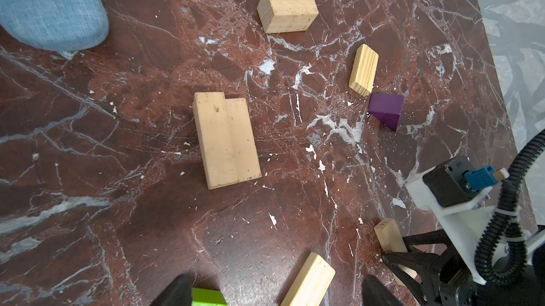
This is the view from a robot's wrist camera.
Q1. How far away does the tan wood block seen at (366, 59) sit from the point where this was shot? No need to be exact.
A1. Around 30 cm.

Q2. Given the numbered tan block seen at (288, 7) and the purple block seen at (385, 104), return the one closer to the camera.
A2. The numbered tan block.

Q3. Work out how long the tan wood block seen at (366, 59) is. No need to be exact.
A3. Around 6 cm.

